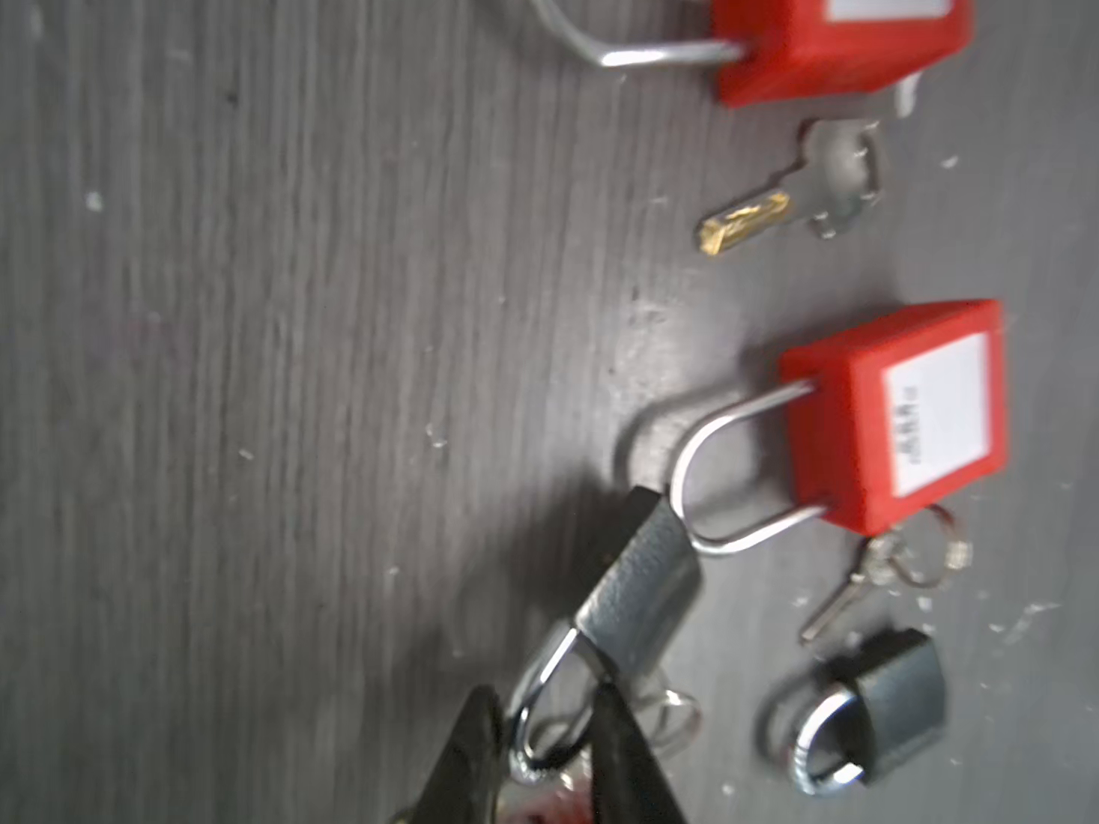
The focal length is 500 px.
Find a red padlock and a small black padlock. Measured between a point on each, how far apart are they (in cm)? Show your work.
Red padlock: at (791, 48), depth ≈ 8.8 cm
Small black padlock: at (881, 709), depth ≈ 13.0 cm
Difference in the image plane ≈ 13.7 cm
Depth difference = 13.0 - 8.8 = 4.2 cm
Total distance = sqrt(difference in the image plane^2 + depth difference^2) = sqrt(13.7^2 + 4.2^2) = 14.3 cm
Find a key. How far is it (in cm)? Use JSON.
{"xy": [826, 192], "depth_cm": 11.5}
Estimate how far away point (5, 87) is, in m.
0.069
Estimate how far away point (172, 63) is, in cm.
7.4
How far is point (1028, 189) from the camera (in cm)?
13.9
